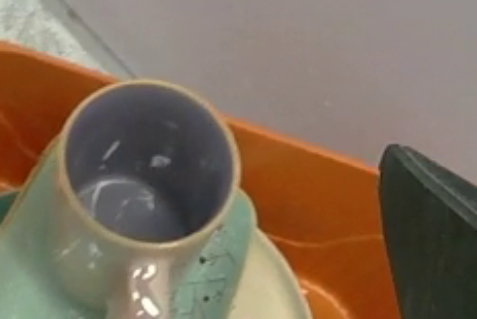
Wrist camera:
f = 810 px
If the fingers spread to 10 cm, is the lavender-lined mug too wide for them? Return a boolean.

False

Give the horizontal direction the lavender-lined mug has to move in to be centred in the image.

Right

